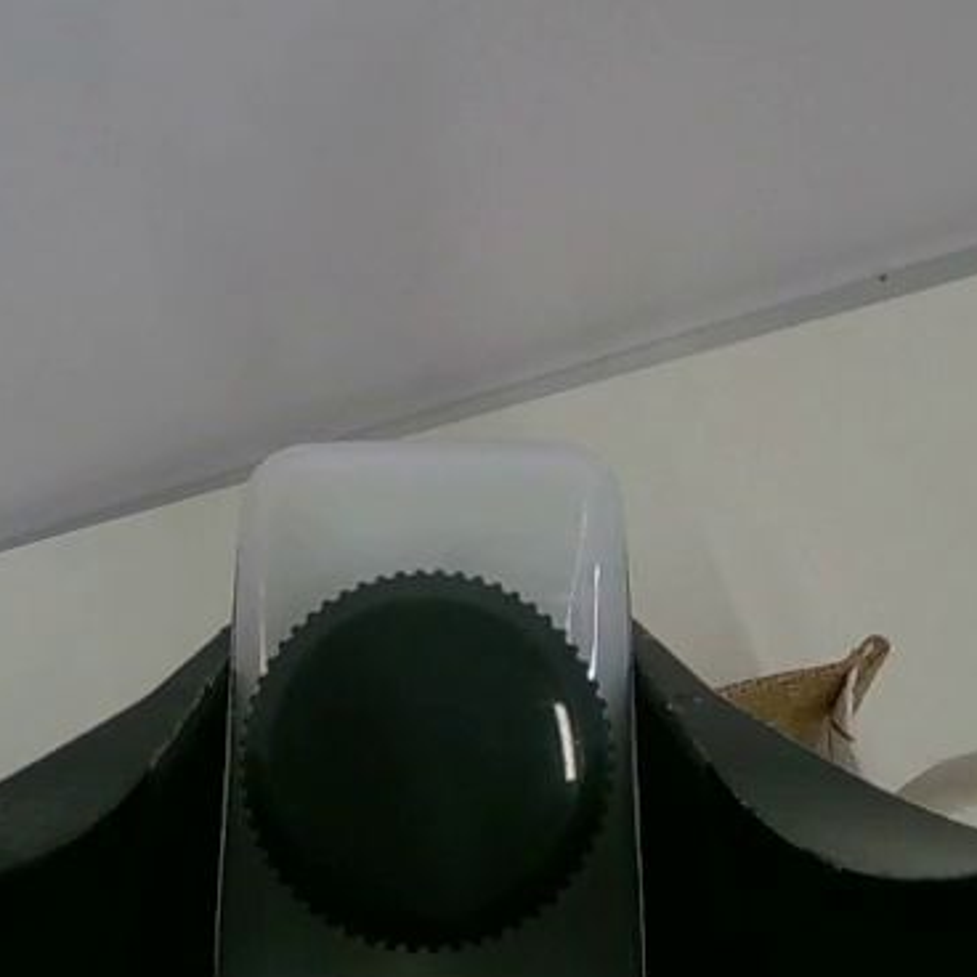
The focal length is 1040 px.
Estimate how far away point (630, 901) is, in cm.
10.5
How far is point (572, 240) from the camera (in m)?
0.429
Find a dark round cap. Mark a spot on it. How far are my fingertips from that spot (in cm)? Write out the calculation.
Where the fingertips would meet: at (434, 639), depth ≈ 14.9 cm
Dark round cap: at (423, 760), depth ≈ 9.7 cm
Ahead = object depth - fingertip depth = 9.7 - 14.9 = -5.2 cm
Right of the fingertips ≈ 0.0 cm
Down from the fingertips ≈ 0.5 cm
Straight-line distance = sqrt(ahead^2 + right^2 + down^2) = sqrt((-5.2)^2 + 0.0^2 + 0.5^2) = 5.2 cm
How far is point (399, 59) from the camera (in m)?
0.336
